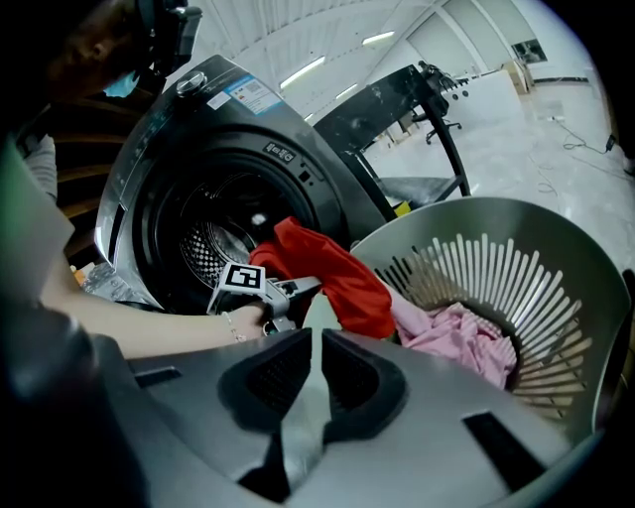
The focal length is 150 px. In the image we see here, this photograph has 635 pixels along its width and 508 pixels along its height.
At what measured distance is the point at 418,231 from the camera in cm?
24.1

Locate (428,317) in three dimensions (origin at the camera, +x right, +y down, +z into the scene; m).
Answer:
(0.266, 0.155, 0.307)

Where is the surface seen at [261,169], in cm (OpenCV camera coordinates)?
(-11.0, -16.2, 24.9)

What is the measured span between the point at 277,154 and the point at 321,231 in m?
0.178

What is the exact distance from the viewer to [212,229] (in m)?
0.626

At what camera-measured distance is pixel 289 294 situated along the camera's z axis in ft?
0.804

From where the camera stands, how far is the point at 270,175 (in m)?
0.257

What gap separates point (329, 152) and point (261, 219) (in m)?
0.538

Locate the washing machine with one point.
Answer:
(193,150)

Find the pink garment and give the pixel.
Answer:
(456, 338)

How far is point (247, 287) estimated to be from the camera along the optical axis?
20.0 cm

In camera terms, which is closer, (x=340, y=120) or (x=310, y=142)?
(x=310, y=142)

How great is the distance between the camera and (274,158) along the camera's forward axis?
0.246 meters

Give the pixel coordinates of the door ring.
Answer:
[150, 223]

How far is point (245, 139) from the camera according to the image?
21.7cm

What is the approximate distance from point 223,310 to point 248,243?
0.565 metres

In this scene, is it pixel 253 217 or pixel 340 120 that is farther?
pixel 253 217

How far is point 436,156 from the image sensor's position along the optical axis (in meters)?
1.417

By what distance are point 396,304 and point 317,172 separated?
1.037ft

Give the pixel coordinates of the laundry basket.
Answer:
(556, 249)

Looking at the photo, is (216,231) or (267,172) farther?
(216,231)
